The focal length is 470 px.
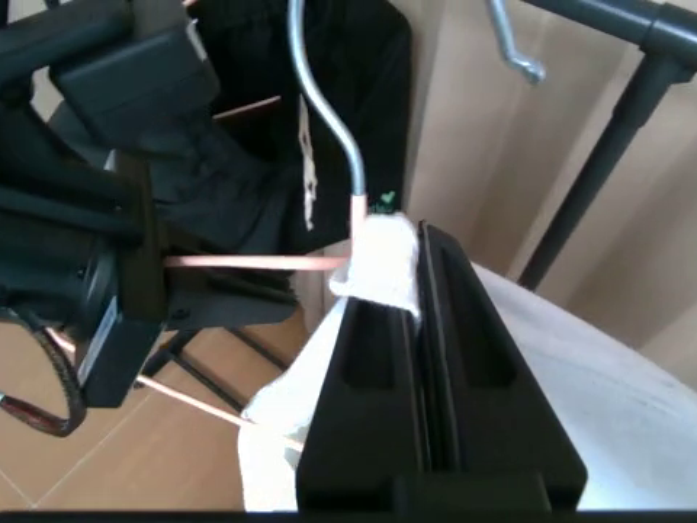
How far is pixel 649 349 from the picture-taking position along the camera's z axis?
720 millimetres

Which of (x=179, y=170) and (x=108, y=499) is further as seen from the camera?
(x=108, y=499)

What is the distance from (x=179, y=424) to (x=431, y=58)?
1065mm

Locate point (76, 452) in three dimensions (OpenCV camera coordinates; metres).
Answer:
(-0.659, 0.464, 1.158)

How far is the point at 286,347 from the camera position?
4.477ft

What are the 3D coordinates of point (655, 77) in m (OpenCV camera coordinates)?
(0.182, -0.109, 0.263)

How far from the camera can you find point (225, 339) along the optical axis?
4.436 ft

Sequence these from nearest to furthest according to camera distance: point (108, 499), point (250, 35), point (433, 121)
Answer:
point (250, 35) → point (433, 121) → point (108, 499)

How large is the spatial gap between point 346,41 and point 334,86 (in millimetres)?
60

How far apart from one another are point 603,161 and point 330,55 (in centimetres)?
36.9

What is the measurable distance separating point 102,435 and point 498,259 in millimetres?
1049

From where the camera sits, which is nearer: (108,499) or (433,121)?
(433,121)

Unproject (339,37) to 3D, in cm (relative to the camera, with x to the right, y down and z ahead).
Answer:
(-1.0, -26.7, 55.4)

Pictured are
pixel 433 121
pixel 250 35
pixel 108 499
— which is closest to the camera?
pixel 250 35

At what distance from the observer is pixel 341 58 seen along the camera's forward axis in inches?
22.91

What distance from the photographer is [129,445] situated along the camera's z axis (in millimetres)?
1182

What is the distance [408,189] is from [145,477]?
92.7 centimetres

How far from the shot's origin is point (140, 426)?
47.65 inches

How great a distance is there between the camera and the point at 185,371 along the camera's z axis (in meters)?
1.306

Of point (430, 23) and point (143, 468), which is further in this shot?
point (143, 468)

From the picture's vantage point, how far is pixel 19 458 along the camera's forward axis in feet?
3.731

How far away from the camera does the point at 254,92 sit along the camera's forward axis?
51.7 cm

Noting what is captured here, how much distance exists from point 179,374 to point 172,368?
0.028 metres
